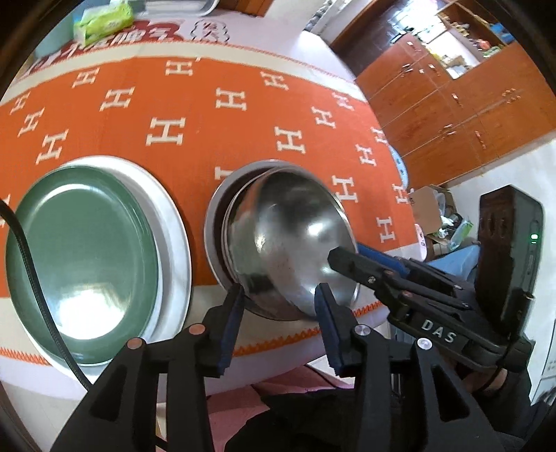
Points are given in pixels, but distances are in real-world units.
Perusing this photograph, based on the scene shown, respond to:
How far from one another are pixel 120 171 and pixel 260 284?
175 mm

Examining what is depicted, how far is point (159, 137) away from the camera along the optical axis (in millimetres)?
209

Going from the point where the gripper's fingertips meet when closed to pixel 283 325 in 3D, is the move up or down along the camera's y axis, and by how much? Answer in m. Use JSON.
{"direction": "down", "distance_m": 0.063}

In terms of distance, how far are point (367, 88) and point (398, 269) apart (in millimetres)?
2231

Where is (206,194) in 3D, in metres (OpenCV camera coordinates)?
(-0.076, -0.045, 0.220)

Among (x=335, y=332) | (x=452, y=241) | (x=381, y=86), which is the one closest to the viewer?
(x=335, y=332)

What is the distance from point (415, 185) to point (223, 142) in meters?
1.713

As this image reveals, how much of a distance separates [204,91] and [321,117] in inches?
8.24

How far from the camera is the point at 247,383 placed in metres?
0.191

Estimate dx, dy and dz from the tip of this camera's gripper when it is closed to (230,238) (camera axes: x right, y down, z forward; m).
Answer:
(-0.034, -0.033, 0.029)

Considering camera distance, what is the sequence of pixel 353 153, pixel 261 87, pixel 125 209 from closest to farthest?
1. pixel 125 209
2. pixel 261 87
3. pixel 353 153

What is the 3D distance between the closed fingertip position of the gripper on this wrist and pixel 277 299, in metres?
0.021

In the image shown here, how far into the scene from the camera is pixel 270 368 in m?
0.205

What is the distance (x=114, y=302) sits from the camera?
0.143 metres

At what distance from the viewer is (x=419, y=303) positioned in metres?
0.089

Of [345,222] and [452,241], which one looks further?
[452,241]

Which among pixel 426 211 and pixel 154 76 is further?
pixel 426 211

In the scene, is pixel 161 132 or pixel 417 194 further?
pixel 417 194

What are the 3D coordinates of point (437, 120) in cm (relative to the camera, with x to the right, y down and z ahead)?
(124.7, -89.4, 111.7)

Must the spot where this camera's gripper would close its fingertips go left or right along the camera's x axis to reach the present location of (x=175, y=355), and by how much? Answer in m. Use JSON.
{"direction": "left", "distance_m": 0.035}

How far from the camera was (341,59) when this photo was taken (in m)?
2.250

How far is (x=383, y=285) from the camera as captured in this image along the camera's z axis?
0.121 m

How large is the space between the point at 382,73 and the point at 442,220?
1463 millimetres

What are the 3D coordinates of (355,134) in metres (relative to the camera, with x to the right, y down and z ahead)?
(0.159, -0.204, 0.376)

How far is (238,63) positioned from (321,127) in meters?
0.201

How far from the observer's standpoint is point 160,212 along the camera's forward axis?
0.585 feet

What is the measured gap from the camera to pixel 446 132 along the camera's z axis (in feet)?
3.569
